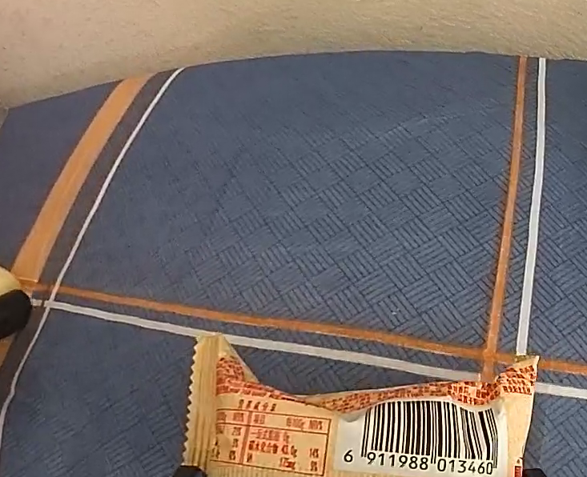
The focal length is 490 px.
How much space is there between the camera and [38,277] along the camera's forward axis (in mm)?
224

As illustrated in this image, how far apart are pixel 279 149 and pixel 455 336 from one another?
0.368ft

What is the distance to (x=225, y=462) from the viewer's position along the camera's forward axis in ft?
0.335

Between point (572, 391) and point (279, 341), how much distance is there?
0.096 m

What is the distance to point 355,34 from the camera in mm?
269

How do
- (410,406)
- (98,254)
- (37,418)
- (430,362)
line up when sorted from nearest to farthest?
(410,406) → (430,362) → (37,418) → (98,254)

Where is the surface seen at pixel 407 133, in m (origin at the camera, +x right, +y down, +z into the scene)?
(0.045, -0.045, 0.198)

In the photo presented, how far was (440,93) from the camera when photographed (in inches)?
8.13

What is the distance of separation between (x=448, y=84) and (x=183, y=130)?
0.129 m

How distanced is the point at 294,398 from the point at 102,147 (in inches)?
8.21

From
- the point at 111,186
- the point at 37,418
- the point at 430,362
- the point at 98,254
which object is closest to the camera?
the point at 430,362

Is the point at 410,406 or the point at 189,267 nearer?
the point at 410,406

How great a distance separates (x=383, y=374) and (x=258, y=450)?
0.057 metres

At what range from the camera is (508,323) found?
14.2cm

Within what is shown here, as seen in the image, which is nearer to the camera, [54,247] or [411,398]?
[411,398]

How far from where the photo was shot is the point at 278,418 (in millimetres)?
104

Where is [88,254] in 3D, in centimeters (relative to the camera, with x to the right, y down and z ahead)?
(-9.6, 0.4, 21.8)

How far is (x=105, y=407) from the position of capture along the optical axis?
17.0 centimetres

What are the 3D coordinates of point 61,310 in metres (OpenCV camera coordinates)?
(-0.106, 0.028, 0.205)

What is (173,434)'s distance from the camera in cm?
15.6

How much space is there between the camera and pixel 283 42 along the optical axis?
0.939 ft

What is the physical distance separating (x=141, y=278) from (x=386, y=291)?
101 millimetres

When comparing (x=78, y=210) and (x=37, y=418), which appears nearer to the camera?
(x=37, y=418)
